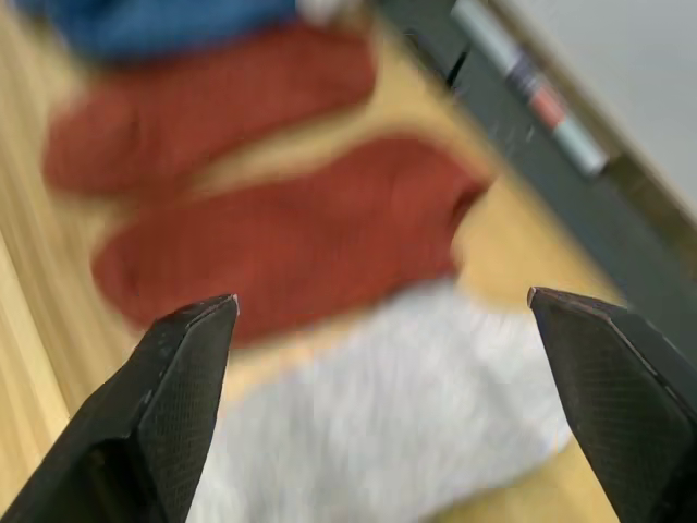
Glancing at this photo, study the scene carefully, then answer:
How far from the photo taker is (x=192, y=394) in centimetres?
7.6

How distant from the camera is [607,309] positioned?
78 mm

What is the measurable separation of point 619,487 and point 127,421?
0.08 m

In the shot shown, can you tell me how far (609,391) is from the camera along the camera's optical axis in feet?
0.24

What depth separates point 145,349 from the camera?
0.228ft

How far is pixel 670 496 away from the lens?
0.06 m

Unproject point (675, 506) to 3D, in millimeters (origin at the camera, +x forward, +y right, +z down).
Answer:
(62, 48, 36)

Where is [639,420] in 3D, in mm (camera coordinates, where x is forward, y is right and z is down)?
(66, 46, 25)

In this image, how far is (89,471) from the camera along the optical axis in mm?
56

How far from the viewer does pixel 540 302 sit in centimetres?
10.1

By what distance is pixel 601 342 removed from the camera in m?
0.08

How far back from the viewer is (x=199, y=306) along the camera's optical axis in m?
0.09

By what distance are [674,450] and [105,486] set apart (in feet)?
0.26

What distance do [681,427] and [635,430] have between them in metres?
0.01

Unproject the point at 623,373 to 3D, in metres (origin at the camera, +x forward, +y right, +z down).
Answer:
(0.070, 0.045, 0.018)
